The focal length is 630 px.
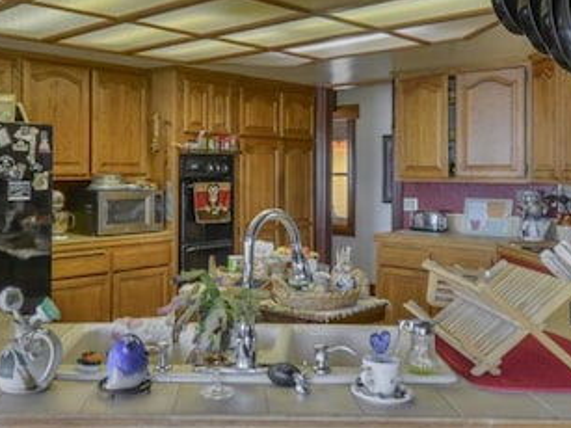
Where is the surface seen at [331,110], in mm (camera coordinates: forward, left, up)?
(6499, -459, 1069)

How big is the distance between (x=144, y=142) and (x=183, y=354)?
367cm

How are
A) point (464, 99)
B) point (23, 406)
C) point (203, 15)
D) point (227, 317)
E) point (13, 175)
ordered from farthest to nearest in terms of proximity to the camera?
point (464, 99)
point (13, 175)
point (203, 15)
point (227, 317)
point (23, 406)

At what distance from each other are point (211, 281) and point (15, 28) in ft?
8.50

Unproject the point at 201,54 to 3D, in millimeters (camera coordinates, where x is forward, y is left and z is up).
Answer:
(4195, 577, 1089)

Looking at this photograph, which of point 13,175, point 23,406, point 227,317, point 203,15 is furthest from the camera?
point 13,175

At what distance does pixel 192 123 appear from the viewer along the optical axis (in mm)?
5147

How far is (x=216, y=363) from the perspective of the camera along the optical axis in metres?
1.39

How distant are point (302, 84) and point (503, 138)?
2.22 m

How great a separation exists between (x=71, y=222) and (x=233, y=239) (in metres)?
1.39

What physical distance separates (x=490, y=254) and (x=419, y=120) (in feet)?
3.89

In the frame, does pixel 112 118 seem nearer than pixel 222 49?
No

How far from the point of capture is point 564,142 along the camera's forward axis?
4.04 m

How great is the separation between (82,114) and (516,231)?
10.9 ft

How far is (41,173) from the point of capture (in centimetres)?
404

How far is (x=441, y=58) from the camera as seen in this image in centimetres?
468

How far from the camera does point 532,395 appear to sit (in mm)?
1302

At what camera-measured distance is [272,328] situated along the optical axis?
1.79 meters

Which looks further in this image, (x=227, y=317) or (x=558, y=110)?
(x=558, y=110)

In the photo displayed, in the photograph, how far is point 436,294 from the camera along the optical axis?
1857 mm

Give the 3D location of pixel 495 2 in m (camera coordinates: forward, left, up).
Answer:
(1.85, -0.59, 0.61)

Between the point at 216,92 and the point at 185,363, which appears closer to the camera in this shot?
the point at 185,363

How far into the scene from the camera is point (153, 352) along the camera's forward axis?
1499 millimetres
